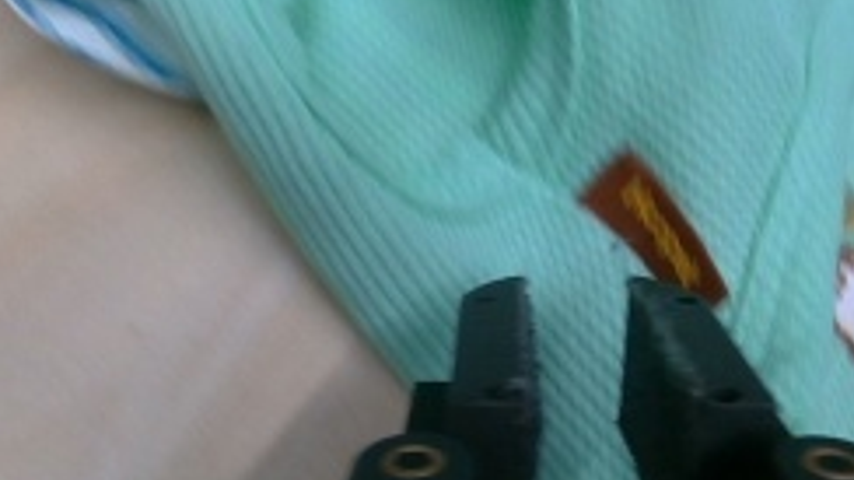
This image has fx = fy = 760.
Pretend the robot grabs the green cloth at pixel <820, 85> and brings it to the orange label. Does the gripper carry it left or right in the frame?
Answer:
Left
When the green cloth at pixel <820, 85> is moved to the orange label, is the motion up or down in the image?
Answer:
Down
